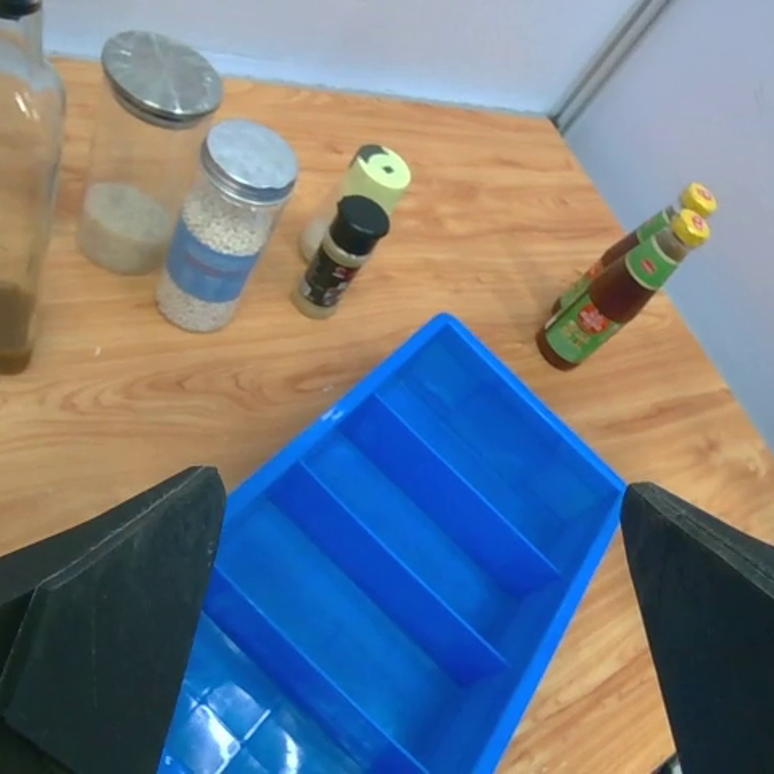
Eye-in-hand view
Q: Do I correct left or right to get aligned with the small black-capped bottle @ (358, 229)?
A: Left
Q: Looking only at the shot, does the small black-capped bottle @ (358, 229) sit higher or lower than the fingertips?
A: Higher
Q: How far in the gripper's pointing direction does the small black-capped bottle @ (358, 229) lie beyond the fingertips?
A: 32.5 cm
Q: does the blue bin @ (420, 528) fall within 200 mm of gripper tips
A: No
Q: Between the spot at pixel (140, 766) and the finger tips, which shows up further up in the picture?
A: The finger tips
